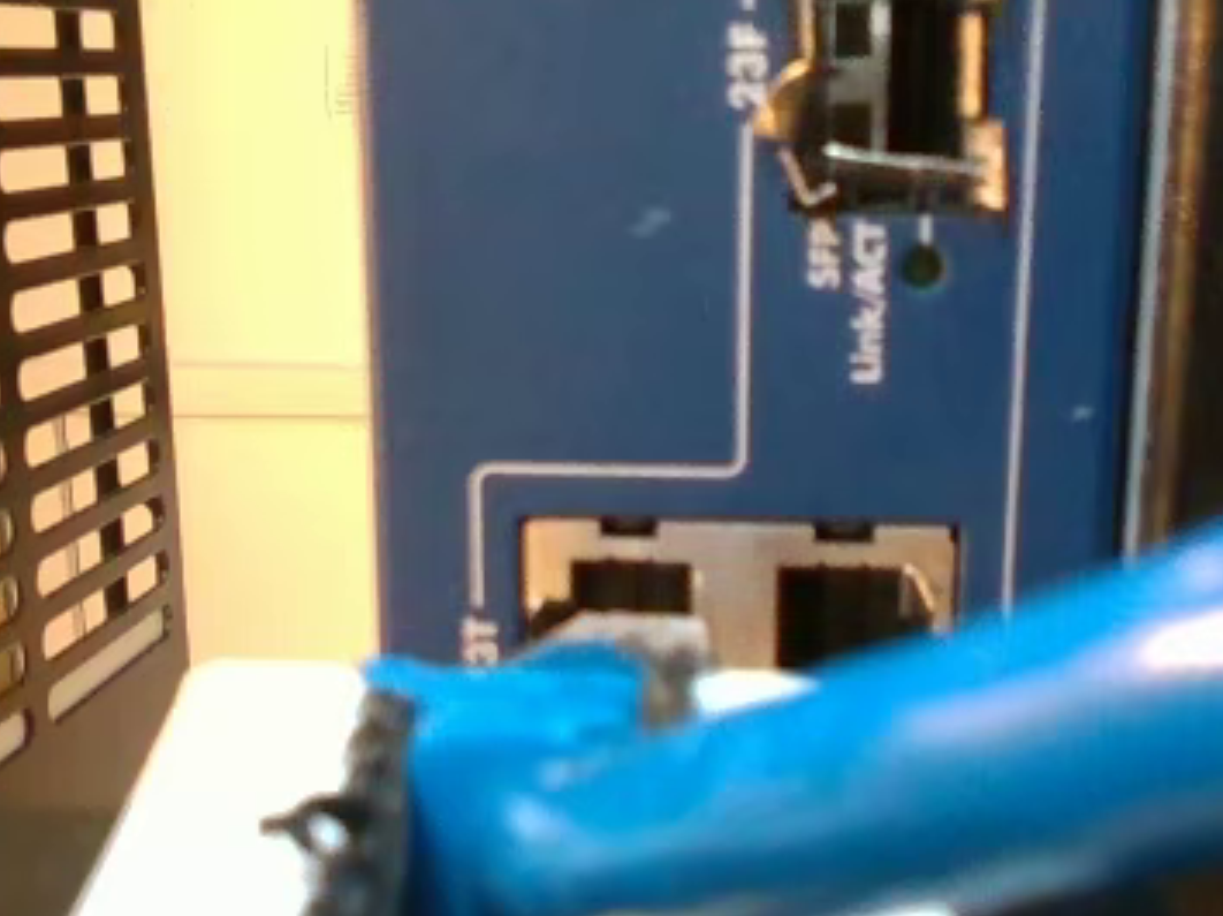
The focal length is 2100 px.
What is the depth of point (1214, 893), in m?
0.119
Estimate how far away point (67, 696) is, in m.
0.477
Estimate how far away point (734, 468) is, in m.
0.126
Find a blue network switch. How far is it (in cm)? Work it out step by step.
Position in the image: (665, 357)
Edges: (378, 285), (1134, 285)
Apparent span = 1134 - 378 = 756 px
Actual span: about 4.4 cm
Depth = focal length * actual span / apparent span = 2100 * 4.4 / 756 = 12.2 cm
